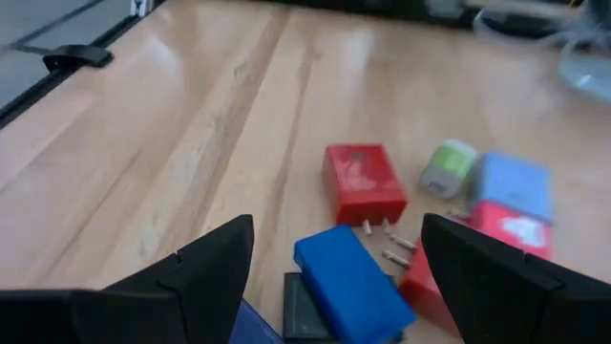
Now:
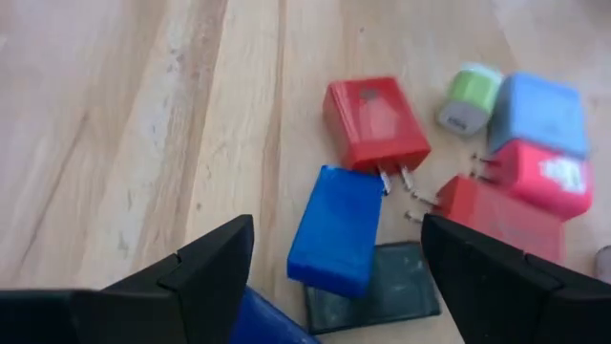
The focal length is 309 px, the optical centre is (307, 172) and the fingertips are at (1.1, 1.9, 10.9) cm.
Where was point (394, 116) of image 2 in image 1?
[379, 173]
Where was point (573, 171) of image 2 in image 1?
[533, 229]
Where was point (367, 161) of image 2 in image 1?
[352, 205]
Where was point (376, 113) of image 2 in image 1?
[364, 170]
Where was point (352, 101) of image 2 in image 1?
[345, 159]
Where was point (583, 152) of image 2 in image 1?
[548, 218]
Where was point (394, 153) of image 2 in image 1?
[376, 201]
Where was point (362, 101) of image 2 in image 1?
[353, 160]
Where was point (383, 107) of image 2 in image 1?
[370, 166]
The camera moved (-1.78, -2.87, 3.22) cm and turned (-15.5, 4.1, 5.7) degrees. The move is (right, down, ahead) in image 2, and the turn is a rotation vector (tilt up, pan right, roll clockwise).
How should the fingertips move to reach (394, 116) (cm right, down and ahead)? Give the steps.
In image 1: (379, 173)
Lens distortion: small
With the camera's turn undone = (379, 173) rotated by (15.5, -4.1, -5.7) degrees = (354, 82)
Parallax in x = 354 - 394 = -40 px
Pixels from centre = 354 - 307 = 47 px
Depth = (focal length · move right - pixels from centre · move ahead) / parallax = (309 · (-1.78) - 47 · 3.22) / (-40) = (-550.02 - 151.34) / (-40) = -701.36 / (-40) = 17.5 cm
Right of the camera = (x - centre x) · depth / focal length = (394 - 307) · 17.5 / 309 = 4.9 cm
Down from the camera = (y - centre y) · depth / focal length = (116 - 172) · 17.5 / 309 = -3.2 cm
From the fingertips = (right, down, depth) - fingertips = (4.9, -3.2, 17.5) - (1.1, 1.9, 10.9) = (3.8, -5.1, 6.6) cm
Would the fingertips close on that exact spot? no
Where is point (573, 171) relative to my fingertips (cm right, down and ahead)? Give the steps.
In image 1: (533, 229)
Lens distortion: small
With the camera's turn undone = (533, 229) rotated by (15.5, -4.1, -5.7) degrees = (500, 124)
Parallax in x = 500 - 573 = -73 px
Pixels from centre = 500 - 307 = 193 px
Depth = (focal length · move right - pixels from centre · move ahead) / parallax = (309 · (-1.78) - 193 · 3.22) / (-73) = (-550.02 - 621.46) / (-73) = -1171.48 / (-73) = 16.0 cm
Right of the camera ≈ 14.0 cm
Down from the camera ≈ 0.0 cm
From the fingertips = (right, down, depth) - fingertips = (14.0, 0.0, 16.0) - (1.1, 1.9, 10.9) = (12.9, -1.9, 5.1) cm
Would the fingertips close on that exact spot? no
